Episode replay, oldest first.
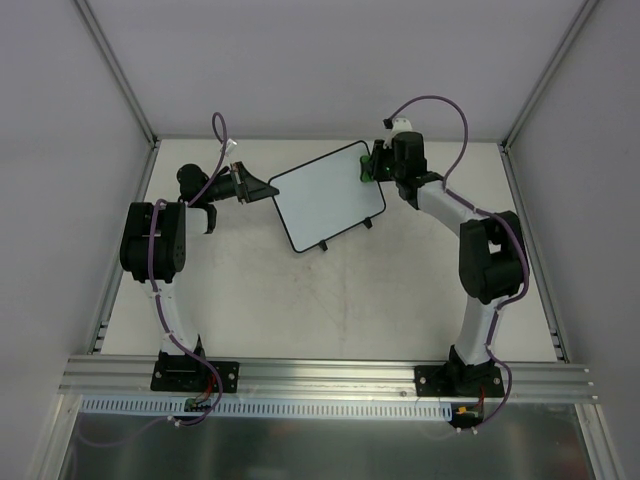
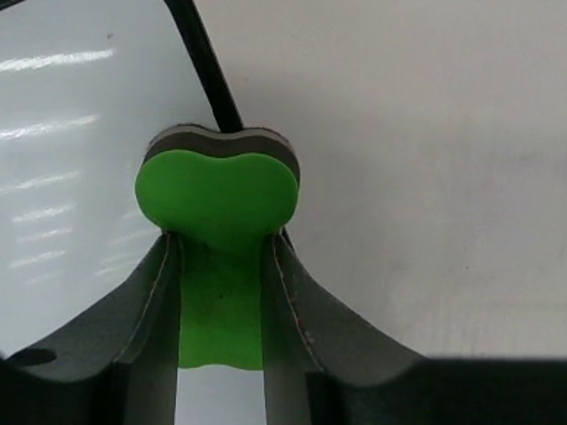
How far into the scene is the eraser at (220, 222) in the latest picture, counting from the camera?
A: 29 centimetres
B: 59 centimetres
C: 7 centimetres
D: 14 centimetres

D: 14 centimetres

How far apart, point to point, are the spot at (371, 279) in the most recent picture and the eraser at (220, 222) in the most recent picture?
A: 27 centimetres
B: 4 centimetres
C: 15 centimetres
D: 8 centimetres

C: 15 centimetres

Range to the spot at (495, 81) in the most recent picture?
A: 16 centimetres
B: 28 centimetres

B: 28 centimetres

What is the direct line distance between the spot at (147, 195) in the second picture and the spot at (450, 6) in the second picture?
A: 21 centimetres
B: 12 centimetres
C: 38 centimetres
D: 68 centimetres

A: 21 centimetres

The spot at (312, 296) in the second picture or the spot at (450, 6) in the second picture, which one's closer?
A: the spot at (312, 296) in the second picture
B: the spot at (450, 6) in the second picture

A: the spot at (312, 296) in the second picture

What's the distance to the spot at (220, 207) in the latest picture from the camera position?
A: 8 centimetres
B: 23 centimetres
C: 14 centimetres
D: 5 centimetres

C: 14 centimetres

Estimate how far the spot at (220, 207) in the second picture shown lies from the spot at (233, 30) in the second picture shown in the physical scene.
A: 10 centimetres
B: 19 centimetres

B: 19 centimetres

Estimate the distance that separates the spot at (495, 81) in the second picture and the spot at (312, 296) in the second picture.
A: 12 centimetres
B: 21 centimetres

B: 21 centimetres

